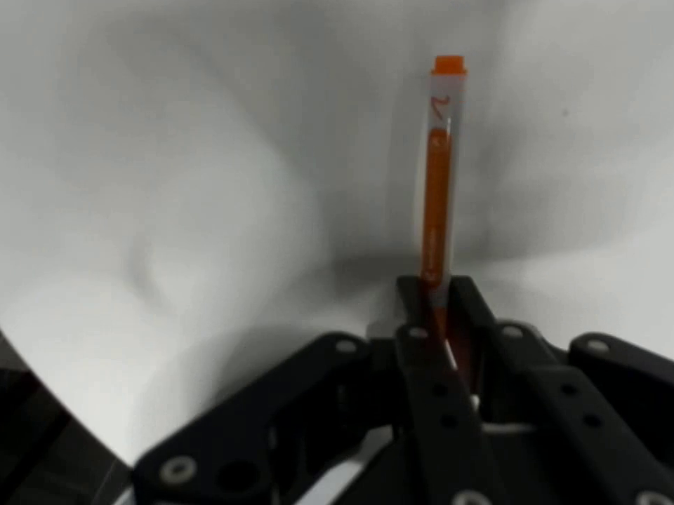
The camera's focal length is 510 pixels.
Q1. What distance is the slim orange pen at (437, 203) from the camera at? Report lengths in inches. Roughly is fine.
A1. 6 in

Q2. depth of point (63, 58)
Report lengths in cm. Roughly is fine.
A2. 18 cm

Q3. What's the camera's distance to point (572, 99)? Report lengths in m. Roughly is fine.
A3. 0.17 m

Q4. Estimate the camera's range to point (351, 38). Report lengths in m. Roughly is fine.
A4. 0.17 m

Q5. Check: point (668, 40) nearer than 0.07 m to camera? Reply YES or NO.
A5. NO

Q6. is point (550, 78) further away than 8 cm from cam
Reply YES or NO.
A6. YES

